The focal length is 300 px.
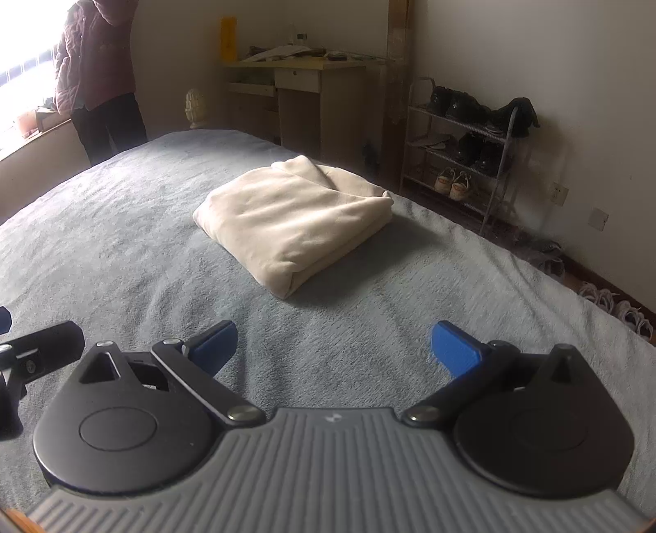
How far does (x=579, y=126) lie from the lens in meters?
0.860

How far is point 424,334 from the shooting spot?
332mm

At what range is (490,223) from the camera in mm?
1225

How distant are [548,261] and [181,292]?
1265 mm

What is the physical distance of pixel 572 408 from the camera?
46 millimetres

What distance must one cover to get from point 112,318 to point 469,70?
1.462 m

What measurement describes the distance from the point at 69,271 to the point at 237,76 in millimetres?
1495

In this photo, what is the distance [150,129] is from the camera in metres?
1.367

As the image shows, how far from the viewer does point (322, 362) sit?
30.1cm

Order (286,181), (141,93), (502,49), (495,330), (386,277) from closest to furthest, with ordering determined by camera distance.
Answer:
(495,330) → (386,277) → (286,181) → (502,49) → (141,93)

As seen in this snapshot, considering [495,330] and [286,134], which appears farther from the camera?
[286,134]

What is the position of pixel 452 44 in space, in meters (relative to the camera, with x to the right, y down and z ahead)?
(0.536, -0.917, 1.062)

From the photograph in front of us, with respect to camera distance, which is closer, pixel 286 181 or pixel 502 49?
pixel 286 181

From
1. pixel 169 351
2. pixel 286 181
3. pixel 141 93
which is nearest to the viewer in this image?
pixel 169 351

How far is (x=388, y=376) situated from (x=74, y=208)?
79.5 cm

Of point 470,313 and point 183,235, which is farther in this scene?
point 183,235

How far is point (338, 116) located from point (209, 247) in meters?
1.069

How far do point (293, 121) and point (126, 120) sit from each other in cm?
80.6

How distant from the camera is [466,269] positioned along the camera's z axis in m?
0.424

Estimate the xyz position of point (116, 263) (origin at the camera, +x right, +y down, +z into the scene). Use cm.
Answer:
(-35.3, 2.0, 41.6)

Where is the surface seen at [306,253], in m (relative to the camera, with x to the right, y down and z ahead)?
(-0.030, 0.003, 0.381)

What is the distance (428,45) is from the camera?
1.134 meters

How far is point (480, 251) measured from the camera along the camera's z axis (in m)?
0.460
